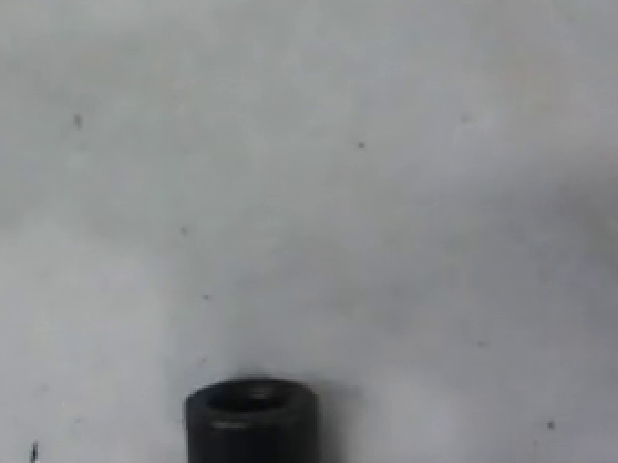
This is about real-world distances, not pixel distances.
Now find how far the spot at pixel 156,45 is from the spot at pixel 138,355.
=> 1.7 inches
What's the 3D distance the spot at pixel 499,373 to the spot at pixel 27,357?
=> 2.6 inches
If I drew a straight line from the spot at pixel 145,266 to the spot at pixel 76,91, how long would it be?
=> 1.0 inches
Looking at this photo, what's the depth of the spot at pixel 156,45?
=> 5.6 inches
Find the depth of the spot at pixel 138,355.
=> 5.9 inches
